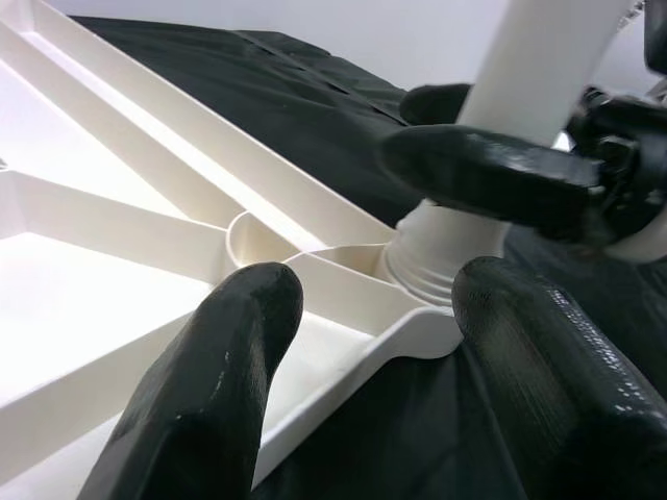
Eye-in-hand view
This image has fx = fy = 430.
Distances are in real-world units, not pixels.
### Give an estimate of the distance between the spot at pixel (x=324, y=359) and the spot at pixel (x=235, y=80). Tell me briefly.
roughly 36.9 centimeters

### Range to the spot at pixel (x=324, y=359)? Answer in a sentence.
Its depth is about 17.3 centimeters.

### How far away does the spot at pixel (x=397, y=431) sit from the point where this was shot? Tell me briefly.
15.8 centimeters or so.

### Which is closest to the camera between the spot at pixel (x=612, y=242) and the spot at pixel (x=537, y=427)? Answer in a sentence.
The spot at pixel (x=537, y=427) is closer.

